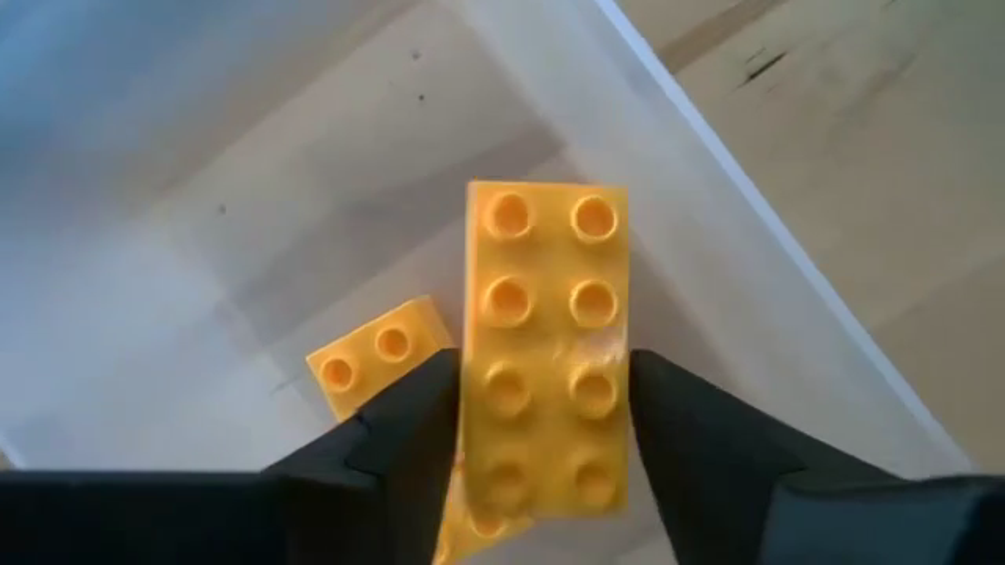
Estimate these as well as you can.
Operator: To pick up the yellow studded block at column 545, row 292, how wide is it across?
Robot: Approximately 31 millimetres
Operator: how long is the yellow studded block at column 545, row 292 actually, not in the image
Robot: Approximately 63 millimetres
